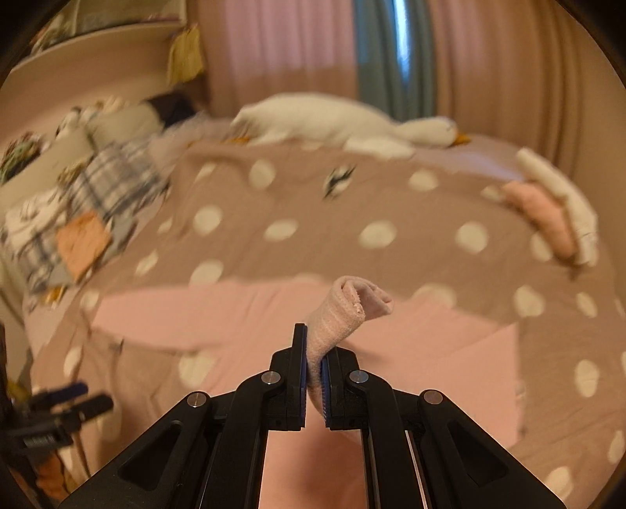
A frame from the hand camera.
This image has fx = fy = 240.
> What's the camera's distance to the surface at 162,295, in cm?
Approximately 39.0 cm
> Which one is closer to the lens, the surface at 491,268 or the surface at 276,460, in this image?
The surface at 276,460
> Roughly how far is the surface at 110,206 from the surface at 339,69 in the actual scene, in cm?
Approximately 122.6 cm
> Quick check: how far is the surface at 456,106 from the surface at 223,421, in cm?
Approximately 133.8 cm
